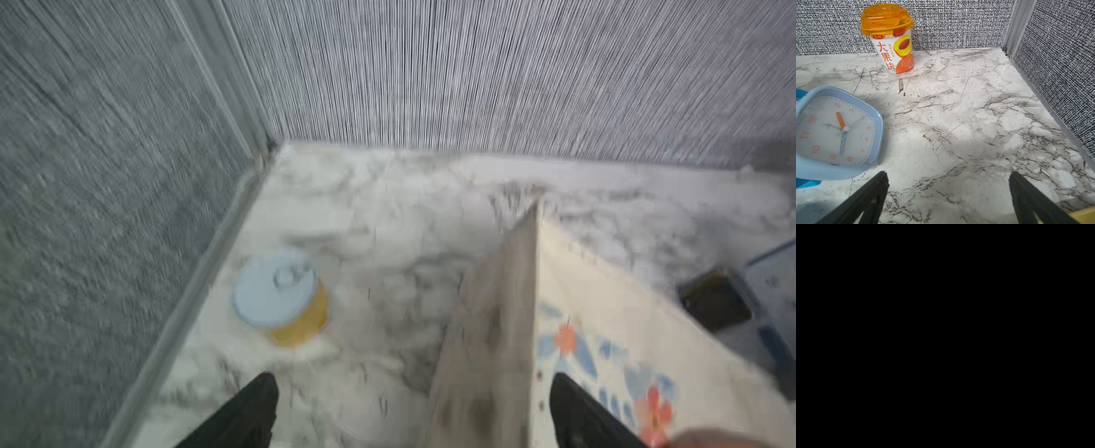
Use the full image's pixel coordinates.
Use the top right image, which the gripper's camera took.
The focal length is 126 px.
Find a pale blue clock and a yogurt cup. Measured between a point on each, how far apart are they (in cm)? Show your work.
Pale blue clock: pixel (830, 131), depth ≈ 12.8 cm
Yogurt cup: pixel (890, 38), depth ≈ 24.0 cm
Difference across the image ≈ 14.8 cm
Depth difference = 24.0 - 12.8 = 11.2 cm
Total distance = √(difference across the image² + depth difference²) = √(14.8² + 11.2²) = 18.6 cm
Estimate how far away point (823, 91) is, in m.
0.138
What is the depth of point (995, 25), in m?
0.360
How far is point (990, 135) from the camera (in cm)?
20.7
